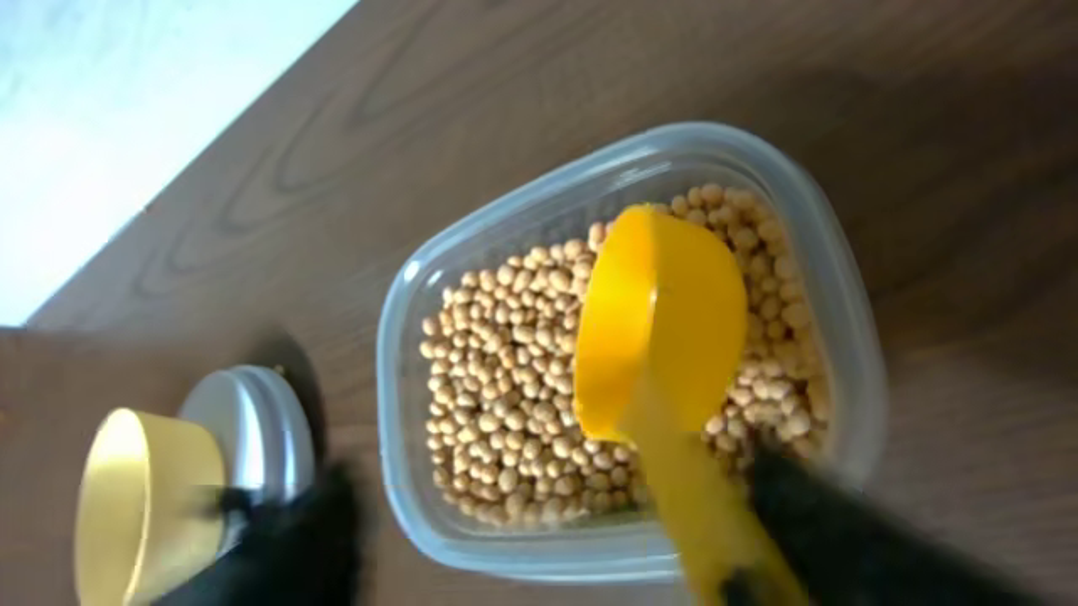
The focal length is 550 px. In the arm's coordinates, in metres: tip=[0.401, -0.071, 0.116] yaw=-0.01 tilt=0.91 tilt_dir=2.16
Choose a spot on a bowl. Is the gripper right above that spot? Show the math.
Bowl: at (608, 549)
Where the gripper would land: (747, 480)
Offset right in the picture ≈ -0.017 m
Offset up in the picture ≈ -0.016 m
Picture right, in the arm's axes = (cos(yaw), sin(yaw)) = (cos(-0.01), sin(-0.01)) = (1.000, -0.010)
Picture up, in the arm's axes = (-sin(yaw), cos(yaw)) = (0.010, 1.000)
Move = offset right · picture right + offset up · picture up = -0.017 · (1.000, -0.010) + (-0.016) · (0.010, 1.000) = (-0.017, -0.016) m
Goal = tip + move = (0.401, -0.071) + (-0.017, -0.016) = (0.384, -0.087) m
Distance to move = √((-0.017)² + (-0.016)²) = 0.023 m
Lined up (within 0.02 m)? 0.023 ≥ 0.02, so no
